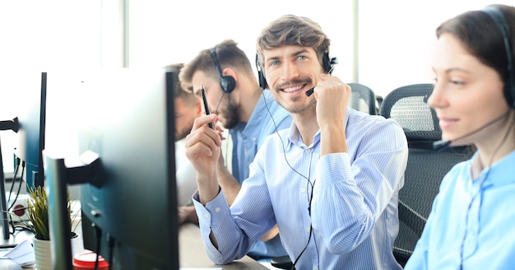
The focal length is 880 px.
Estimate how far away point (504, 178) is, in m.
1.735
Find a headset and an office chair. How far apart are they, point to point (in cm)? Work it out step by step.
Headset: pixel (324, 63), depth ≈ 240.9 cm
Office chair: pixel (419, 161), depth ≈ 244.3 cm
Difference in the image plane ≈ 38.0 cm
Depth difference = 244.3 − 240.9 = 3.4 cm
Distance = √(difference in the image plane² + depth difference²) = √(38.0² + 3.4²) = 38.2 cm
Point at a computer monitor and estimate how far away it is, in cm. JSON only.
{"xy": [31, 130], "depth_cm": 242.4}
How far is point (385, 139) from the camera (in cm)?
220.6
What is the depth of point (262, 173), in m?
2.428
